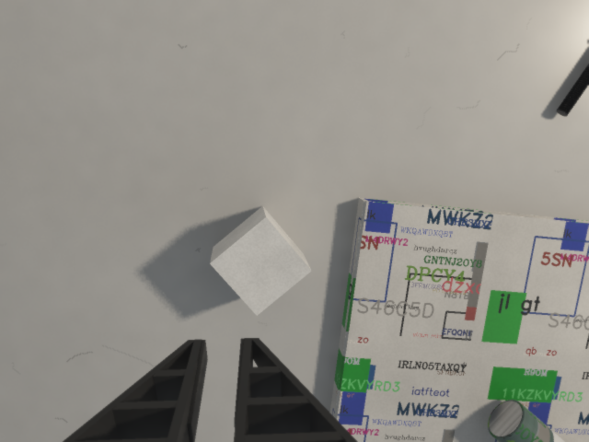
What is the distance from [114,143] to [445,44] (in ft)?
0.445

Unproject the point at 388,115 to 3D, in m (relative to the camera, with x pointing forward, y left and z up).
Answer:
(0.214, -0.038, 0.042)

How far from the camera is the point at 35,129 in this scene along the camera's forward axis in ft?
0.659

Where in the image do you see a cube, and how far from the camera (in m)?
[259, 261], 0.192 m

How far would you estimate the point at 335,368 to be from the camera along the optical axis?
23.1 centimetres

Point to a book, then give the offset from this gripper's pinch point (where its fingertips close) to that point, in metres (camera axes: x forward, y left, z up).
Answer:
[462, 323], offset (0.108, -0.086, -0.015)

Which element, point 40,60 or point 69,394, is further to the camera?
point 69,394

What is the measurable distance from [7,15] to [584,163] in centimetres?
23.5

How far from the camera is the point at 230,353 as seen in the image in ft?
0.738

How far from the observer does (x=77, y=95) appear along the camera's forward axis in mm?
200

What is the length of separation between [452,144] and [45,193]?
16.3cm

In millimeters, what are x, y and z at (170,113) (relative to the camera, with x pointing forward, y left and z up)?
(205, 48, 41)

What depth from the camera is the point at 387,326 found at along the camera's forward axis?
8.65 inches

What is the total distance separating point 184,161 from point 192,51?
0.042 metres

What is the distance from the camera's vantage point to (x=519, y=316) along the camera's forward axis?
22.5 cm

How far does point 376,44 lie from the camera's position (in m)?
0.208

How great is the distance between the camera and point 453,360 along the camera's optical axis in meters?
0.226

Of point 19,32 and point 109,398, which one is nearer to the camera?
point 19,32

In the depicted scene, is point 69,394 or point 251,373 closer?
point 251,373
